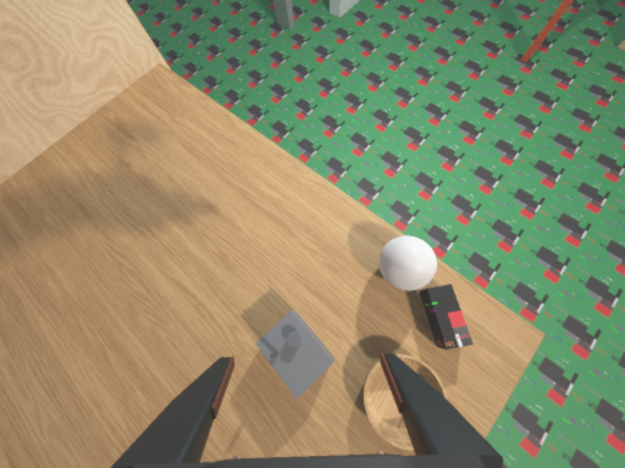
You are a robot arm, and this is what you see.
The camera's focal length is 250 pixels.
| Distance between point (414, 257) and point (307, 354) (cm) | 16.0 |
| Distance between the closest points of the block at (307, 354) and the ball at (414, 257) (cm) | 10.9 |
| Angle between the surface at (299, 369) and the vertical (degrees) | 90 |
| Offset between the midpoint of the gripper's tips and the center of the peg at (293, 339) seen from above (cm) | 3.1 |
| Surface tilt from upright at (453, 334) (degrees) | 90 |
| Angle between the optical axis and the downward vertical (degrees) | 19 |
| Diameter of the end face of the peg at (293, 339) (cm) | 1.6 |
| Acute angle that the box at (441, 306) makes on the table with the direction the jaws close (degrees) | 81 |
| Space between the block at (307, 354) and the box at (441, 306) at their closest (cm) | 12.6 |
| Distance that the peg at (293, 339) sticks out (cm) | 1.0 |
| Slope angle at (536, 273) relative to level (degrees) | 0 |
